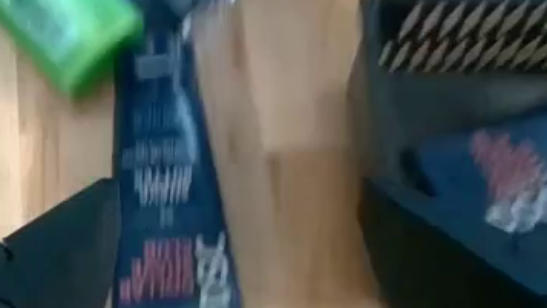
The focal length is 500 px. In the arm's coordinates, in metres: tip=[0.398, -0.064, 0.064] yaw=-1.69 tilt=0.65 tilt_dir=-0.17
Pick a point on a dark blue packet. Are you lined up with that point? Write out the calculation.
Dark blue packet: at (176, 284)
Where the gripper would land if it went straight down: (226, 215)
Error right in the picture ≈ -0.016 m
Error up in the picture ≈ -0.022 m
Picture right, in the arm's axes = (cos(yaw), sin(yaw)) = (cos(-1.69), sin(-1.69)) = (-0.119, -0.993)
Picture up, in the arm's axes = (-sin(yaw), cos(yaw)) = (0.993, -0.119)
Move = error right × picture right + error up × picture up = -0.016 × (-0.119, -0.993) + (-0.022) × (0.993, -0.119) = (-0.020, 0.019) m
Goal = tip + move = (0.398, -0.064) + (-0.020, 0.019) = (0.378, -0.045) m
Length of the move = √((-0.020)² + 0.019²) = 0.028 m
Lined up (within 0.02 m)? 0.028 ≥ 0.02, so no
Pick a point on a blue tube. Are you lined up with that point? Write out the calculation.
Blue tube: at (526, 169)
Where the gripper would land if it went straight down: (226, 215)
Error right in the picture ≈ 0.105 m
Error up in the picture ≈ 0.017 m
Picture right, in the arm's axes = (cos(yaw), sin(yaw)) = (cos(-1.69), sin(-1.69)) = (-0.119, -0.993)
Picture up, in the arm's axes = (-sin(yaw), cos(yaw)) = (0.993, -0.119)
Move = error right × picture right + error up × picture up = 0.105 × (-0.119, -0.993) + 0.017 × (0.993, -0.119) = (0.004, -0.106) m
Goal = tip + move = (0.398, -0.064) + (0.004, -0.106) = (0.402, -0.170) m
Length of the move = √(0.004² + (-0.106)²) = 0.106 m
Lined up (within 0.02 m)? 0.106 ≥ 0.02, so no
